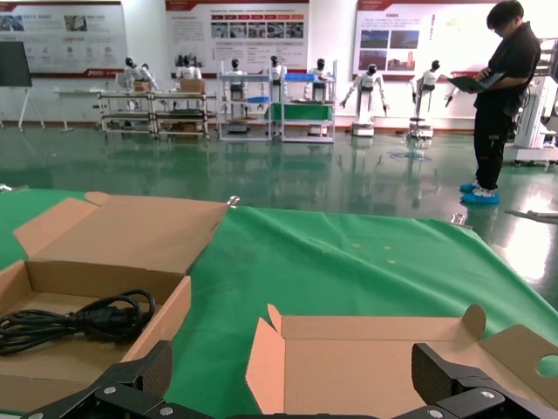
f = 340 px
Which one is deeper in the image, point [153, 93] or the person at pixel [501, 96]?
Point [153, 93]
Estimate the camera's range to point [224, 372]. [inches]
14.6 in
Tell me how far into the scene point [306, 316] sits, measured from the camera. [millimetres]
468 mm
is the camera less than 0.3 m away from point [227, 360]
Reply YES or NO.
NO
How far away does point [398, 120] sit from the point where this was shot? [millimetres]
5484 mm
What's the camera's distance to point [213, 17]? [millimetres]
5365 mm
